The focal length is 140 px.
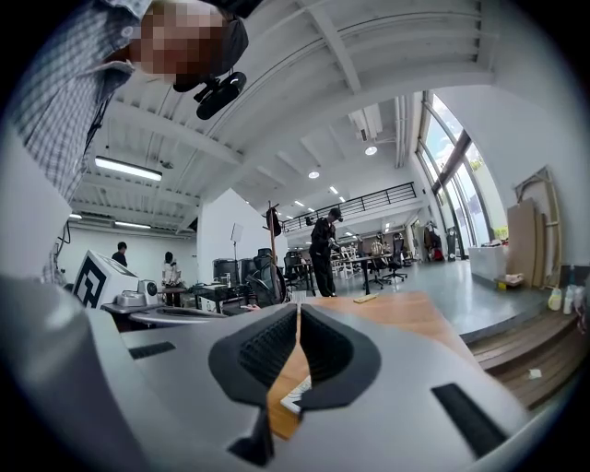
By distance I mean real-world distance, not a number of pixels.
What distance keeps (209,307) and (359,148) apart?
6.876 meters

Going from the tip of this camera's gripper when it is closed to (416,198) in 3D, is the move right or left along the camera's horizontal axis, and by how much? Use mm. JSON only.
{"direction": "right", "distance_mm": 4821}

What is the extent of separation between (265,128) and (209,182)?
1.766 m

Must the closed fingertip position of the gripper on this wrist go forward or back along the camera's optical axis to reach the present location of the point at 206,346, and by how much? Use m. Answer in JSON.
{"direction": "back", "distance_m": 0.061}

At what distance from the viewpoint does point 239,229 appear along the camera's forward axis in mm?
2968

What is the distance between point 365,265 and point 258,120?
2.513 m

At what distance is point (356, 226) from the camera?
6.347m

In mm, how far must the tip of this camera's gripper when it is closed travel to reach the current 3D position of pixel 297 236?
6512

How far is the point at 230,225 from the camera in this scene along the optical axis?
3.695 metres

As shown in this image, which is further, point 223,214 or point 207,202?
point 223,214

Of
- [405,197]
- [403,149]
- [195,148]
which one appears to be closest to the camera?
[195,148]

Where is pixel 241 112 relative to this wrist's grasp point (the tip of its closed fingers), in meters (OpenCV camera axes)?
(-0.702, -1.591, 1.219)

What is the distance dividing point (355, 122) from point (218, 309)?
578.4 cm

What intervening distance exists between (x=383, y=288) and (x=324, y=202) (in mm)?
5104

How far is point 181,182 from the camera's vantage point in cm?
231.1

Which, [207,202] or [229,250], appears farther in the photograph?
[229,250]

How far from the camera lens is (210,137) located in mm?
1547

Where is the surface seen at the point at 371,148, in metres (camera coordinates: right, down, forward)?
(2.843, -3.457, 4.615)

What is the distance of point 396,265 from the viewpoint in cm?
273.0

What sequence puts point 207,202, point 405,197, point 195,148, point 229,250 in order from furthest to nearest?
point 405,197 → point 229,250 → point 207,202 → point 195,148

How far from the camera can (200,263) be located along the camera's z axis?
8.754ft

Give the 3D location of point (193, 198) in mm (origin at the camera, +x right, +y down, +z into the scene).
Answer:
(-2637, -941, 2927)

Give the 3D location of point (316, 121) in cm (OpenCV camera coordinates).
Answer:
(20.8, -135.6, 136.0)

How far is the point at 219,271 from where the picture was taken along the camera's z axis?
2.907m

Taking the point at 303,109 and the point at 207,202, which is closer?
the point at 303,109

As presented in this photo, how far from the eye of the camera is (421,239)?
4311 mm

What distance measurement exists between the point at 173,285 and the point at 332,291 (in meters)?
3.398
